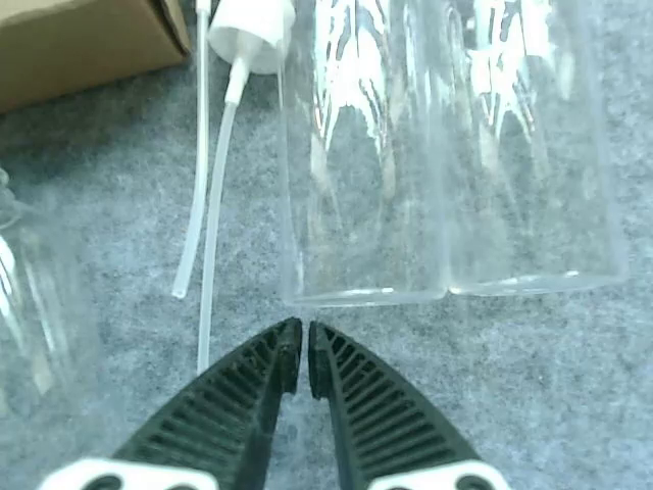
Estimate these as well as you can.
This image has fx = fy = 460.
**What's the camera's distance to the spot at [454, 229] in centimetres?**
14.0

**What is the true 3D distance from the spot at [33, 323] to the spot at [495, 217] in centimetres?**
14.3

**Could you check if the spot at [187, 240] is closer to the camera than 10cm? Yes or no?**
No

**Checking: how far is the spot at [187, 240] from the spot at [20, 344] in centimetres?**
5.8

**distance camera the spot at [495, 217]
(Unit: centimetres)**
14.1

**Tell me the distance between the camera and the spot at [33, 323]. (Unit: centimetres)**
13.9

**What's the camera's distance to the spot at [600, 141] in centimetres?**
14.4

**What depth does the camera see the spot at [20, 344] at in centimetres?**
13.8

